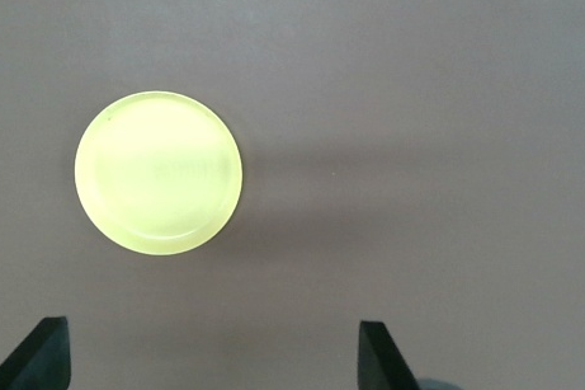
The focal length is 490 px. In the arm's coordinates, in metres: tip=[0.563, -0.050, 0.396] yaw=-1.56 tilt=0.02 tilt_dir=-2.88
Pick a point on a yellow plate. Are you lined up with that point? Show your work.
Yellow plate: at (159, 163)
Where the gripper would land: (236, 159)
Gap right in the image: about -0.088 m
Gap up in the image: about -0.004 m
Image right, in the arm's axes = (cos(yaw), sin(yaw)) = (cos(-1.56), sin(-1.56)) = (0.011, -1.000)
Image up, in the arm's axes = (-sin(yaw), cos(yaw)) = (1.000, 0.011)
Move = gap right * image right + gap up * image up = -0.088 * (0.011, -1.000) + (-0.004) * (1.000, 0.011) = (-0.005, 0.088) m
Target = tip + move = (0.563, -0.050) + (-0.005, 0.088) = (0.558, 0.038) m
Distance to move = sqrt((-0.005)^2 + 0.088^2) = 0.088 m
Lined up (within 0.02 m)? 0.088 >= 0.02, so no
